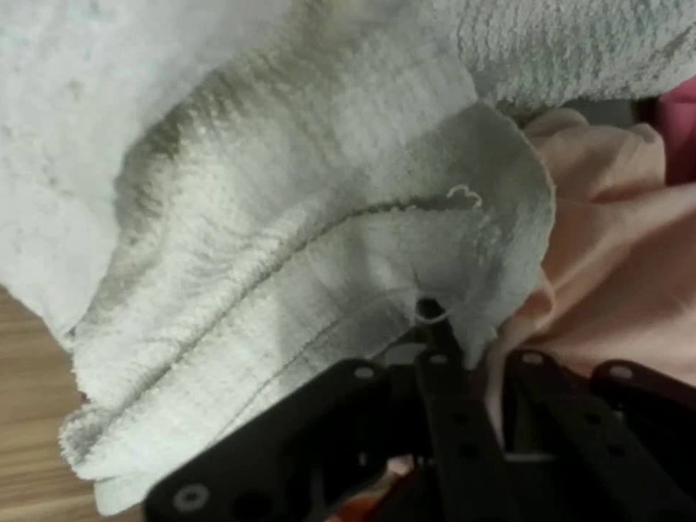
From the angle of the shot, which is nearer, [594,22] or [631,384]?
[631,384]

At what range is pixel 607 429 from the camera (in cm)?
9.3

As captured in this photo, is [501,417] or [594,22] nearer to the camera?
[501,417]

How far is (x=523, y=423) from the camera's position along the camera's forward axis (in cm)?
11.7

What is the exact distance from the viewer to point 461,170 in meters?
0.138

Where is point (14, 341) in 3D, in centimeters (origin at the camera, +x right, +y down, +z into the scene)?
(-12.9, 3.1, 20.8)

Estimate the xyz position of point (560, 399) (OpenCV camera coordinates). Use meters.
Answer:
(0.042, 0.027, 0.103)

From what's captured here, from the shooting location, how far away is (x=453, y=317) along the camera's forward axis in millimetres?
147

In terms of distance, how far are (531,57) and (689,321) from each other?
8.8 cm

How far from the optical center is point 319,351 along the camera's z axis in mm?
152

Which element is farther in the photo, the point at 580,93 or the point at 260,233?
the point at 580,93

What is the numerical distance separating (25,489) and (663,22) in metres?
0.303

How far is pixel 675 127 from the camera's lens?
194mm

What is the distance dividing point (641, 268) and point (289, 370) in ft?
0.342

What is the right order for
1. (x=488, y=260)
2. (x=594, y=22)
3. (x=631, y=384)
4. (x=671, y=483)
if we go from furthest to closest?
(x=594, y=22), (x=488, y=260), (x=631, y=384), (x=671, y=483)

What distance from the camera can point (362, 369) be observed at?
11.9 centimetres

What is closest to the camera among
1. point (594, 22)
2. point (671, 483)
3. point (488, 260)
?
point (671, 483)

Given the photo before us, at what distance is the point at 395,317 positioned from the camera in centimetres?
14.7

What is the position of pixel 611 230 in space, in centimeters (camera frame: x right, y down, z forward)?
(7.3, -0.9, 14.6)

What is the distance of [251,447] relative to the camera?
0.095 metres

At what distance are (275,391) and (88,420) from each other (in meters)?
0.062
